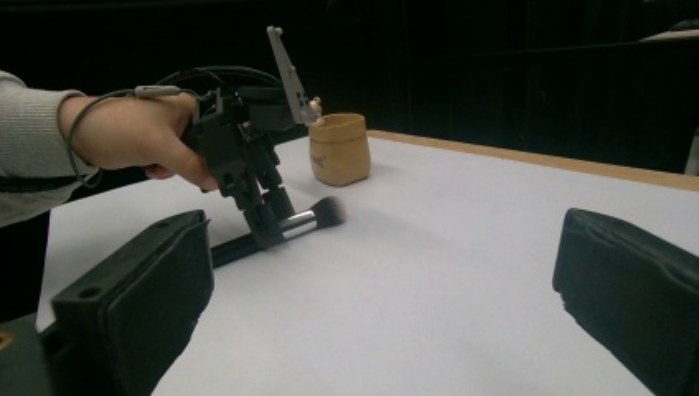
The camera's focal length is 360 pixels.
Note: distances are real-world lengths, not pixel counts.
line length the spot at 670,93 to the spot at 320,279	79.5 inches
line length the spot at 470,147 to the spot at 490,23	37.8 inches
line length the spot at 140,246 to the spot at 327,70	37.2 inches
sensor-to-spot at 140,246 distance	2.8 inches
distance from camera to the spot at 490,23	49.9 inches
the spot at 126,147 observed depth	11.2 inches
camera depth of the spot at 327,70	37.3 inches
